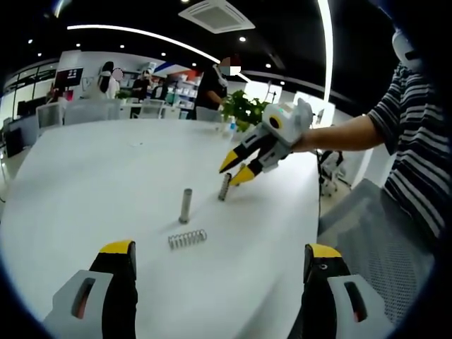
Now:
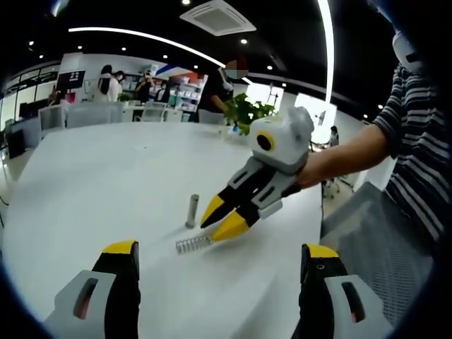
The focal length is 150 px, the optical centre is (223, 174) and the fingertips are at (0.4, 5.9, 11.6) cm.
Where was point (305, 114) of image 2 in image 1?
[307, 105]
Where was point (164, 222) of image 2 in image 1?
[158, 217]
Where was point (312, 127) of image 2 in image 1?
[311, 118]
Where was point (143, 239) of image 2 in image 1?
[139, 234]
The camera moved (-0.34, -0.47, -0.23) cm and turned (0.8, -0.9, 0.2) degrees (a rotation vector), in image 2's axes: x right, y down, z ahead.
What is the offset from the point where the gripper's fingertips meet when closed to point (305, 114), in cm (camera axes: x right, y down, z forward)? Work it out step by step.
Same point in image 1: (307, 105)
Lens distortion: too large to triangulate
Depth ≈ 14.6 cm
Right of the camera ≈ 9.6 cm
Down from the camera ≈ -7.1 cm
Offset = (right, down, depth) − fingertips = (9.6, -7.1, 14.6) − (0.4, 5.9, 11.6) = (9.2, -13.0, 3.0) cm
Between the fingers? no
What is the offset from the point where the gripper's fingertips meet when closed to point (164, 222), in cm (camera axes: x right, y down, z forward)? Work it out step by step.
Same point in image 1: (158, 217)
Lens distortion: small
With the camera's turn undone = (158, 217) rotated by (-0.8, 0.9, -0.2) degrees = (161, 219)
Shift in x = 161 − 164 = -3 px, too small to triangulate
Depth ≈ 21.6 cm
Right of the camera ≈ -9.4 cm
Down from the camera ≈ 7.5 cm
Offset = (right, down, depth) − fingertips = (-9.4, 7.5, 21.6) − (0.4, 5.9, 11.6) = (-9.8, 1.6, 10.0) cm
Between the fingers? no
